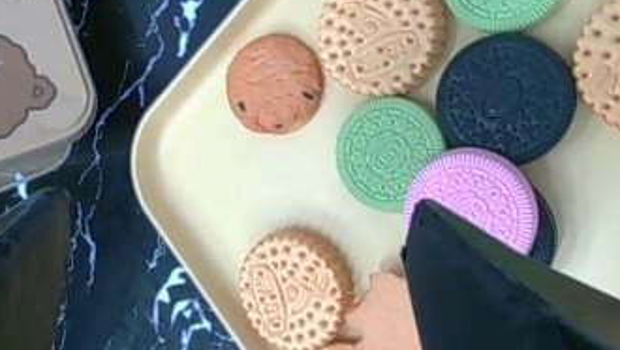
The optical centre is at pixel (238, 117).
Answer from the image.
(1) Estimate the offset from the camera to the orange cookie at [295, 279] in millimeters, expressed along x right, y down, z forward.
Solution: 23, 65, 295
